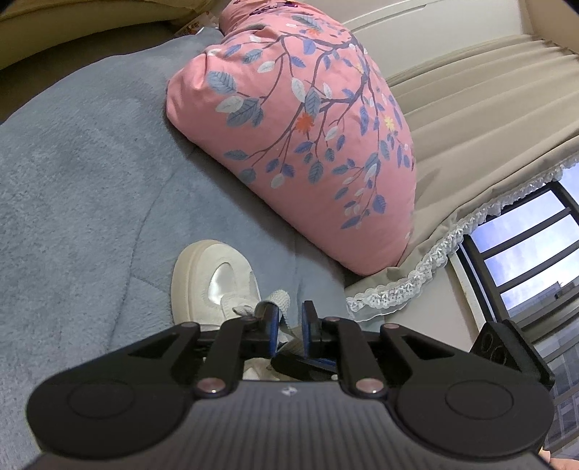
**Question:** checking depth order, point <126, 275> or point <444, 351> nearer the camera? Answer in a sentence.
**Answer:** Point <444, 351> is closest.

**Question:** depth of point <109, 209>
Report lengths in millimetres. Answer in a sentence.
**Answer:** I'd say 200 millimetres.

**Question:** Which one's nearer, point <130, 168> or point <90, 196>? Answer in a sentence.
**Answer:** That would be point <90, 196>.

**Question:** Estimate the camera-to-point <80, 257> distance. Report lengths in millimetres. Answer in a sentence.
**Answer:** I'd say 160 millimetres.

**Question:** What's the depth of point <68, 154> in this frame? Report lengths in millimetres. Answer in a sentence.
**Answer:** Its depth is about 168 millimetres.

